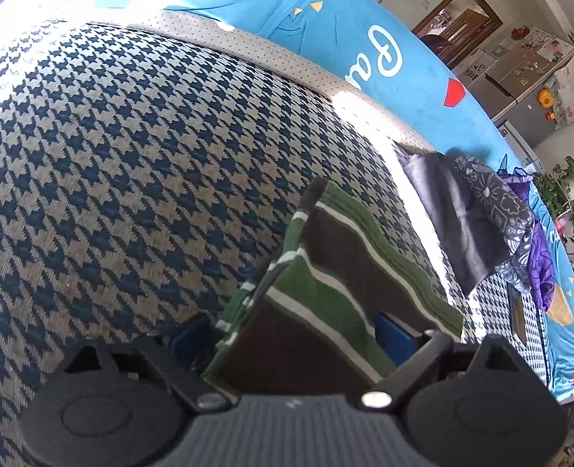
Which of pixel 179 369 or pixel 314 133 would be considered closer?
pixel 179 369

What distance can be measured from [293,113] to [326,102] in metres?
0.10

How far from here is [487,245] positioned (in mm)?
375

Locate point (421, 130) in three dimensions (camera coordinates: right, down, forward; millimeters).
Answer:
(247, -194, 451)

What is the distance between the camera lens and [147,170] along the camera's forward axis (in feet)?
0.59

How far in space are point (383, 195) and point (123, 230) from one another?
0.900 ft

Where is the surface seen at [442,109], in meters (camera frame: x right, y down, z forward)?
(0.287, -0.236, 0.428)

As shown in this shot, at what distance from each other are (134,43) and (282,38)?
0.20 metres

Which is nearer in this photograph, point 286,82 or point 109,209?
point 109,209

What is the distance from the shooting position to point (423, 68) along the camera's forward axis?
37.5cm

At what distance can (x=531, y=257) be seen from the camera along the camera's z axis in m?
0.36

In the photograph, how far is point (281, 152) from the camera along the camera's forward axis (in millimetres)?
258

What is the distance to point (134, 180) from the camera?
0.561 feet

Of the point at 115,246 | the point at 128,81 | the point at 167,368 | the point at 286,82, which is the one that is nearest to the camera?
the point at 167,368

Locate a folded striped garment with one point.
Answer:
(325, 293)

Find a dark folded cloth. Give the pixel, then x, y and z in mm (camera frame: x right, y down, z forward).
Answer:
[456, 226], at (250, -14, 361)

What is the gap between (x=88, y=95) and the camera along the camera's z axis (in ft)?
0.57

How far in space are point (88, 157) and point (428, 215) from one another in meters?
0.40

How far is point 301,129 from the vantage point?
0.29m
